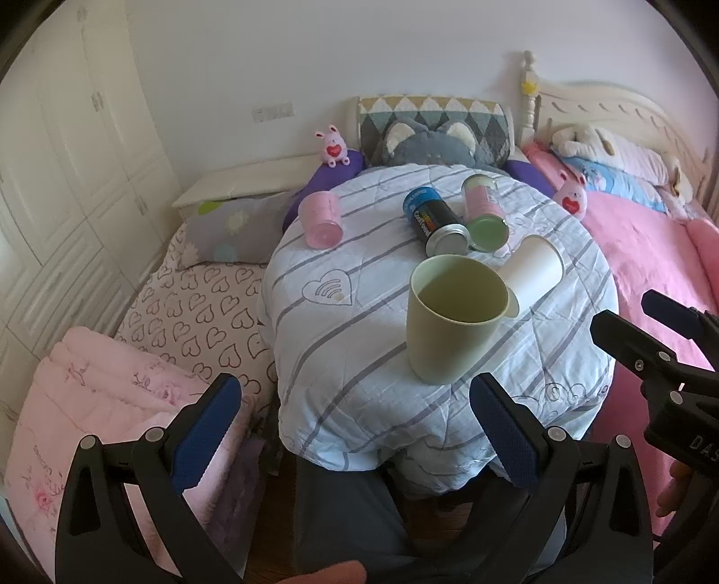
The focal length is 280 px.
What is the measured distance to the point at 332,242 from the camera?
0.408 m

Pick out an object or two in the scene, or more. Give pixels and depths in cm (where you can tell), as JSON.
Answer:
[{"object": "white paper cup", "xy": [535, 265], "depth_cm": 26.3}, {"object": "striped quilt", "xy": [360, 342], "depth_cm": 29.8}, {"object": "pale green cup", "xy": [454, 319]}]

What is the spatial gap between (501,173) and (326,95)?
0.934m

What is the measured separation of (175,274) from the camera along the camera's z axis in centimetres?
116.5

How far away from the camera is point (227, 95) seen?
1177 millimetres

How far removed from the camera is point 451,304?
248mm

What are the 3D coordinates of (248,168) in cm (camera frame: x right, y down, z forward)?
(-64.8, -78.4, 148.9)

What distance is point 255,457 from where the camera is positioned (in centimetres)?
58.4

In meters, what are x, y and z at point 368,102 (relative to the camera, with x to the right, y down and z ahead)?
(0.069, -0.886, 1.043)

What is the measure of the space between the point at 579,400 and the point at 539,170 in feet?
3.564

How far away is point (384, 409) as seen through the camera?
258 millimetres

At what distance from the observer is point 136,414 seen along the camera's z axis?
43.3cm

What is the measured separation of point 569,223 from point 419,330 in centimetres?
44.1

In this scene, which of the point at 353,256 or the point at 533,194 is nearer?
the point at 353,256

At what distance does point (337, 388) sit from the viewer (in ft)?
0.925

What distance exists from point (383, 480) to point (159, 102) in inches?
89.78

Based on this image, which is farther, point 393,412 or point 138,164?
point 138,164

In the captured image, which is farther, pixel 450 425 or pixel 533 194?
pixel 533 194
